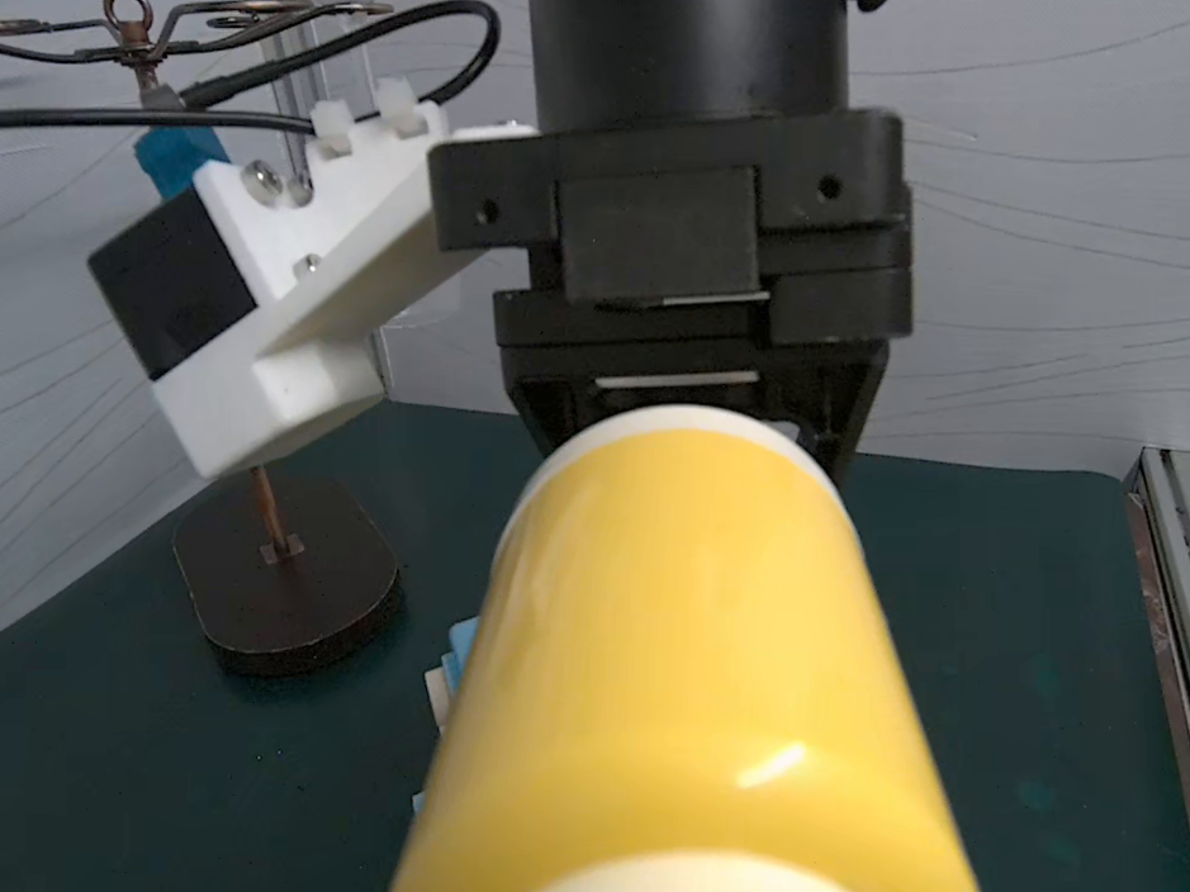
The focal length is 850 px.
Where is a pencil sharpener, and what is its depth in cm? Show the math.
Location: (683, 744)
Edge pixels: (416, 822), (953, 822)
Size in the image = 953 - 416 = 537 px
Physical size: about 4.2 cm
Depth = focal length * physical size / size in the image = 850 * 4.2 / 537 = 6.6 cm
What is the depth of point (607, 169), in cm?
10.6
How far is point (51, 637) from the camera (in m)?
0.544
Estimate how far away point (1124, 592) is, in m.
0.536
